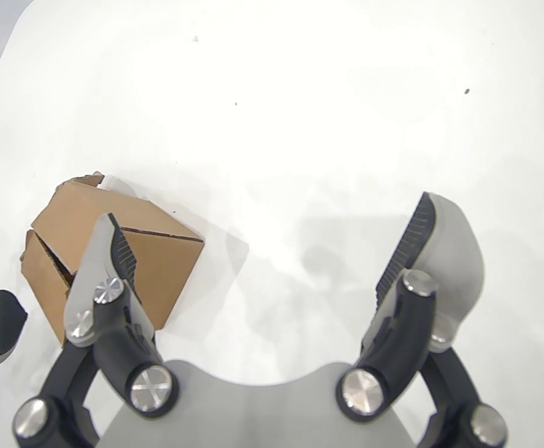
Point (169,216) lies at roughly 24.3 centimetres from the camera.
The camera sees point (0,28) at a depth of 215.3 centimetres.
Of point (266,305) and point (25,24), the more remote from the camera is point (25,24).
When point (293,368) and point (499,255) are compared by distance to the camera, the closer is point (499,255).
